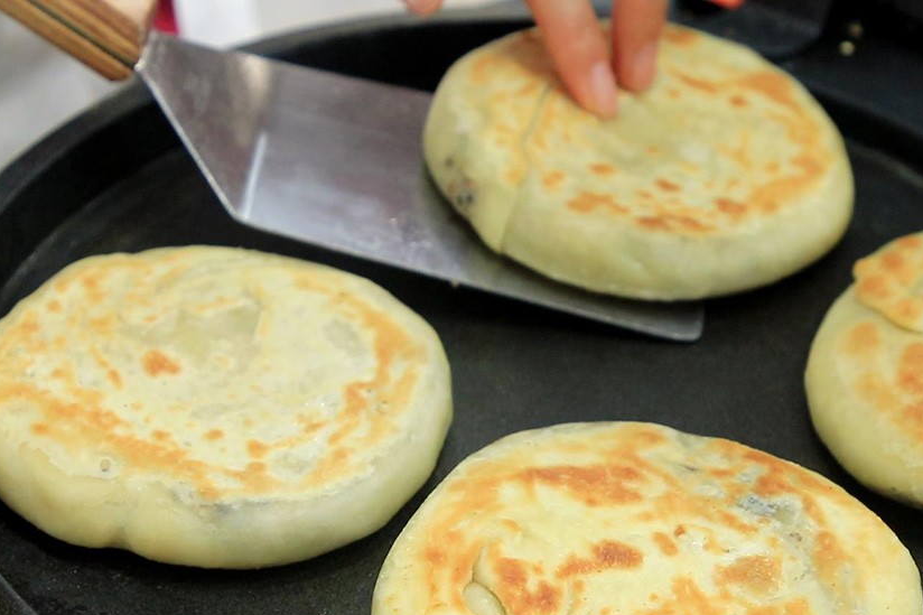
**Question:** Measure the spatula blade for me, longest side. Give it in cm. Roughly is fine. Answer in JSON.
**Answer:** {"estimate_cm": 13}

**Question:** Depth estimate for the spatula blade, please. Give it in cm. Roughly is fine. Answer in JSON.
**Answer:** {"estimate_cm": 44}

